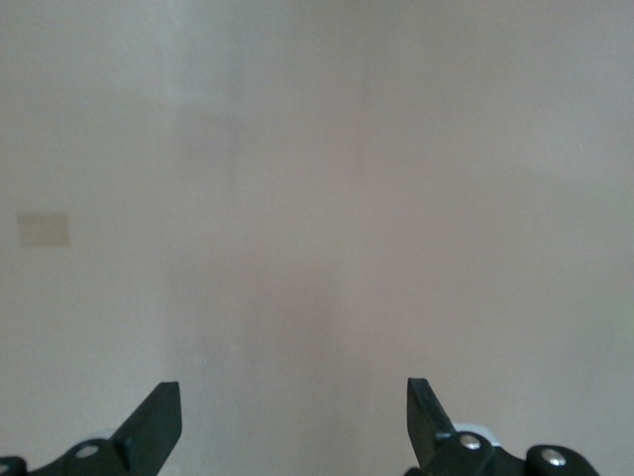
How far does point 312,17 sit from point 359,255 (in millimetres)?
192

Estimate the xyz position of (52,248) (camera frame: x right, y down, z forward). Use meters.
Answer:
(-0.188, 0.004, 0.267)

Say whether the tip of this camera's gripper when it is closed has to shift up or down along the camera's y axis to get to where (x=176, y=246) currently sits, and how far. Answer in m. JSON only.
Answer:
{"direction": "up", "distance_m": 0.059}

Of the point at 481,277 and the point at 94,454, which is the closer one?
the point at 94,454

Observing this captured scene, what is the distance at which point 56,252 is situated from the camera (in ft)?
0.878

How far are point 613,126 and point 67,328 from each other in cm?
52.7

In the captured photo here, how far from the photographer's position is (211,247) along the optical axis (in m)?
0.296

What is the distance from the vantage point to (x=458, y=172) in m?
0.346

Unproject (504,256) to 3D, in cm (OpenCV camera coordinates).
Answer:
(18.0, 1.4, 37.2)

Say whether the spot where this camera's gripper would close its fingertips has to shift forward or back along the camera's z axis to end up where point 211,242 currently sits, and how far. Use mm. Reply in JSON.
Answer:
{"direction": "forward", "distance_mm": 131}

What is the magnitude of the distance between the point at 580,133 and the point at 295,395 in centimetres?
37.1

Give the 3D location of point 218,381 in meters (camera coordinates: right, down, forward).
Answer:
(-0.083, 0.113, 0.311)

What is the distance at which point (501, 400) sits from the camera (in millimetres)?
393

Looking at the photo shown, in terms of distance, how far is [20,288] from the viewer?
0.264 m

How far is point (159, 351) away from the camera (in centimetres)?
29.5

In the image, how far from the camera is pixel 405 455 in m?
0.369

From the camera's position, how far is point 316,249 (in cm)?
31.9

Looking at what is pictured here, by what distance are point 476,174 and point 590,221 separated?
0.150 metres

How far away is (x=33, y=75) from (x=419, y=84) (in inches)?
11.20

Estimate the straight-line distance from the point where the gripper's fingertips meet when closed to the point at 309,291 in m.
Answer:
0.159

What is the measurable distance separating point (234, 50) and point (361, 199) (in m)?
0.151

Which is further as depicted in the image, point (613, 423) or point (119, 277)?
point (613, 423)

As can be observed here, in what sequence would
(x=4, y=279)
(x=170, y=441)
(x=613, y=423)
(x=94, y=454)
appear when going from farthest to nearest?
(x=613, y=423) > (x=4, y=279) > (x=170, y=441) > (x=94, y=454)

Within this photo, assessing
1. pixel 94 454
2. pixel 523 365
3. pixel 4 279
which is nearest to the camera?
pixel 94 454

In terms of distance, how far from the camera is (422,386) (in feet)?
0.459

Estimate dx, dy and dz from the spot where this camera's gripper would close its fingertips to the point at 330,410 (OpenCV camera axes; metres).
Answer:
(0.019, 0.087, 0.177)

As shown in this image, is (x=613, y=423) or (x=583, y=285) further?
(x=613, y=423)
